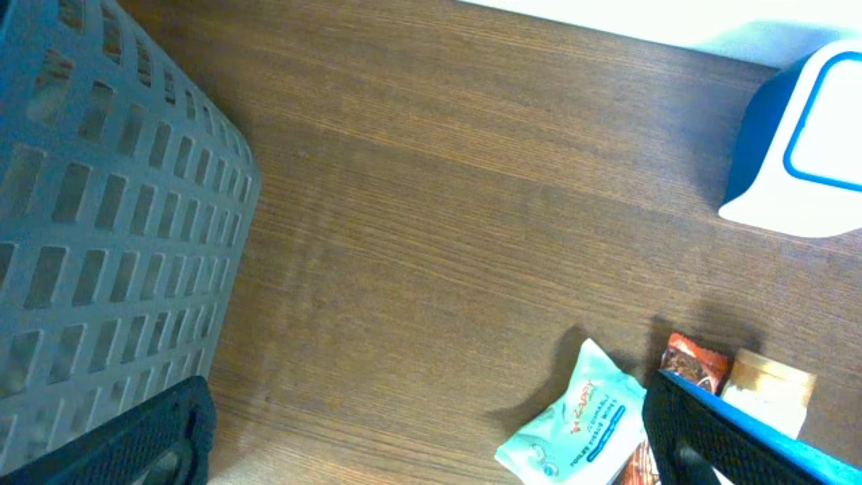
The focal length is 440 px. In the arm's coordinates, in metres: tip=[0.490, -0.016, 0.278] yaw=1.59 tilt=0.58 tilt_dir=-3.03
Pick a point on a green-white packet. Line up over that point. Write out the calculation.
Green-white packet: pixel (573, 446)
Going straight down, the gripper lands at: (449, 323)
Gap right in the image ≈ 0.098 m
Gap up in the image ≈ -0.093 m
Image right, in the arm's axes = (cos(yaw), sin(yaw)) = (cos(1.59), sin(1.59)) = (-0.019, 1.000)
Image up, in the arm's axes = (-sin(yaw), cos(yaw)) = (-1.000, -0.019)
Move = gap right × image right + gap up × image up = 0.098 × (-0.019, 1.000) + (-0.093) × (-1.000, -0.019) = (0.091, 0.100) m
Target = tip + move = (0.490, -0.016) + (0.091, 0.100) = (0.581, 0.084) m
Distance to move = √(0.091² + 0.100²) = 0.135 m
Lined up before moving (within 0.02 m)? 0.135 ≥ 0.02, so no
